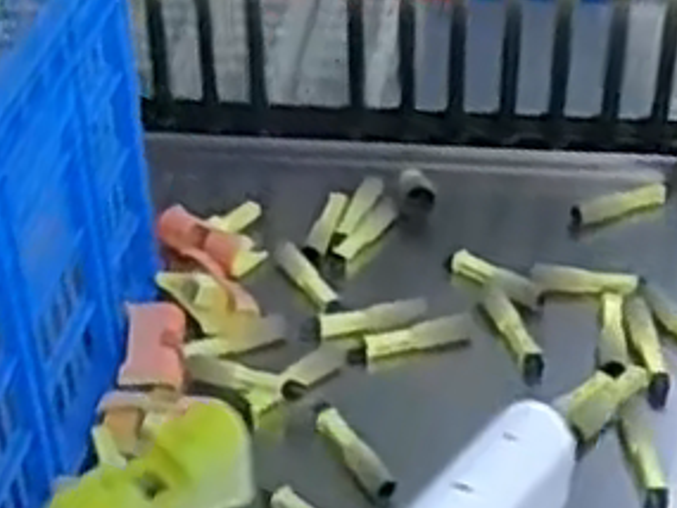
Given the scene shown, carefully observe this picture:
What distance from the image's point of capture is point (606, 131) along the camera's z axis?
1071 millimetres

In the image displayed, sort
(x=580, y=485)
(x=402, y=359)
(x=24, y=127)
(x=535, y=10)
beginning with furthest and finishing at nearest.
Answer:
(x=535, y=10)
(x=402, y=359)
(x=580, y=485)
(x=24, y=127)

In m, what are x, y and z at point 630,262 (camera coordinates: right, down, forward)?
(0.214, 0.006, 1.032)

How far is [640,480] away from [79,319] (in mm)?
343

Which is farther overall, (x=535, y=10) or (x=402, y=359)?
(x=535, y=10)

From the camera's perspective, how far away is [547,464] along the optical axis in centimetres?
48.1

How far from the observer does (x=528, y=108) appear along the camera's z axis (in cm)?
107.1

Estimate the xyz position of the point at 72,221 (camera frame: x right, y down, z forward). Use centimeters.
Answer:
(-15.2, -1.8, 80.0)

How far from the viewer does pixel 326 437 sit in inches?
33.29

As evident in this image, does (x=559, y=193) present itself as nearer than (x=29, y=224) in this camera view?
No

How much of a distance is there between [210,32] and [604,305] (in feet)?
1.185

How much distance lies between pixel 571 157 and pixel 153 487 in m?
0.655

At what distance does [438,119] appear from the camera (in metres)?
1.092

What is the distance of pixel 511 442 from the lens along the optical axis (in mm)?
479

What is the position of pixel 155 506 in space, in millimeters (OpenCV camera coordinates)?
(-64, 88, 487)

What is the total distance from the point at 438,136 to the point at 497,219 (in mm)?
81

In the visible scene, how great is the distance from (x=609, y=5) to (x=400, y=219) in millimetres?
214

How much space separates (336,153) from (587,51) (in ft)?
0.732

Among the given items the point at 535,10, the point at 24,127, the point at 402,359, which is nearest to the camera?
the point at 24,127

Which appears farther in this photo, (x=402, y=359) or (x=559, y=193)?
(x=559, y=193)

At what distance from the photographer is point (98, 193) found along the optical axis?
84.1cm

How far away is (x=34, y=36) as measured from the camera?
2.314 feet

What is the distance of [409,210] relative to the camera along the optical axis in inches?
40.32
